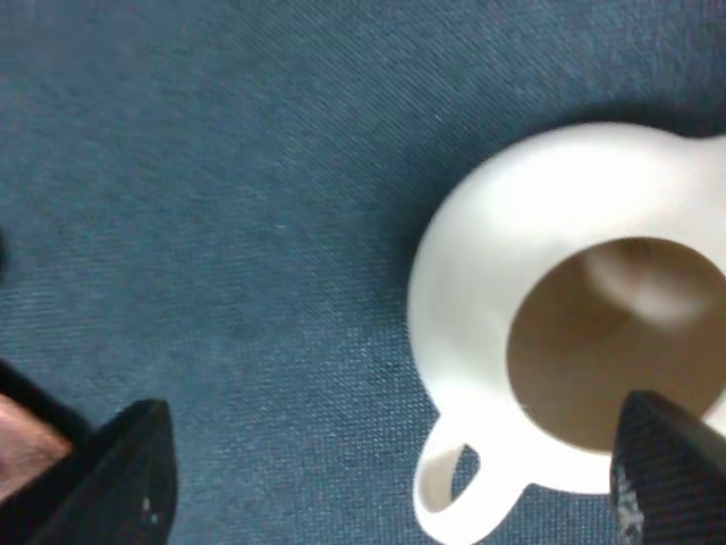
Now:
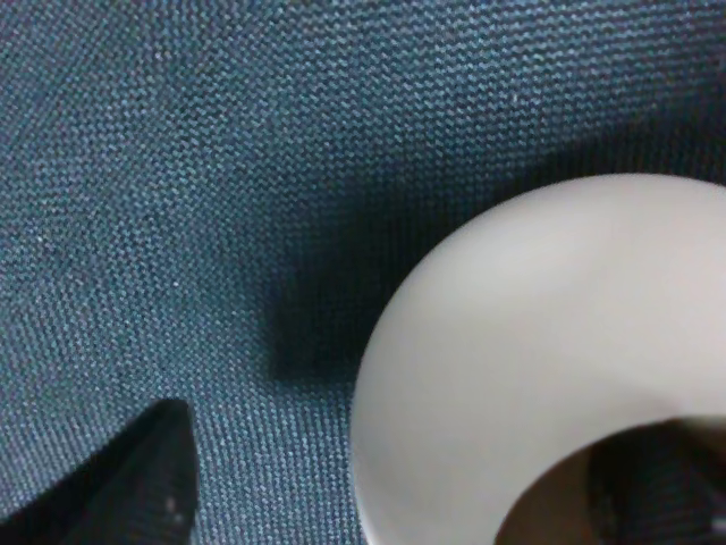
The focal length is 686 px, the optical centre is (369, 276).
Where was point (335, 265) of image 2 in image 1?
[393, 212]
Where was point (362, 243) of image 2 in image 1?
[412, 195]
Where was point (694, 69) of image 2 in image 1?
[637, 70]
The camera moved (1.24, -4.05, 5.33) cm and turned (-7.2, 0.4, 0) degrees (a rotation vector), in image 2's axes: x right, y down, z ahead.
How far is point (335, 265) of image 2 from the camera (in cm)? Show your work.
Match in image 1: (393, 212)
Lens distortion: small
Corrected for the turn = (393, 212) rotated by (7.2, -0.4, 0) degrees = (389, 124)
Shift in y = 124 − 265 = -141 px
Pixels from centre = 124 − 276 = -152 px
Depth = (focal length × move down − pixels from centre × move ahead) ÷ shift = (686 × (-4.05) − (-152) × 5.33) ÷ (-141) = (-2778.3 − (-810.16)) ÷ (-141) = -1968.14 ÷ (-141) = 14.0 cm
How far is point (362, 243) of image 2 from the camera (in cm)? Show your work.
Match in image 1: (412, 195)
Lens distortion: small
Corrected for the turn = (412, 195) rotated by (7.2, -0.4, 0) degrees = (408, 106)
Shift in y = 106 − 243 = -137 px
Pixels from centre = 106 − 276 = -170 px
Depth = (focal length × move down − pixels from centre × move ahead) ÷ shift = (686 × (-4.05) − (-170) × 5.33) ÷ (-137) = (-2778.3 − (-906.1)) ÷ (-137) = -1872.2 ÷ (-137) = 13.7 cm
